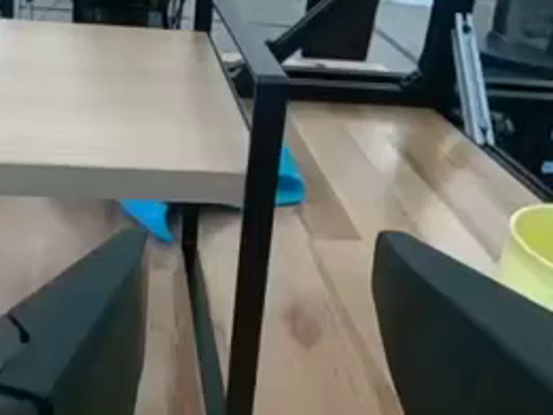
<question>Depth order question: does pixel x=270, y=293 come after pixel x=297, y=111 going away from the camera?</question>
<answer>No</answer>
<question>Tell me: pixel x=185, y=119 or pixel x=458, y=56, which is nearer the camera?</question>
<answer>Pixel x=185, y=119</answer>
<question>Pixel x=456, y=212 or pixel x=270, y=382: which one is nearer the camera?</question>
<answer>Pixel x=270, y=382</answer>
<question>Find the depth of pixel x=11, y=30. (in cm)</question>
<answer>About 32.4 cm</answer>
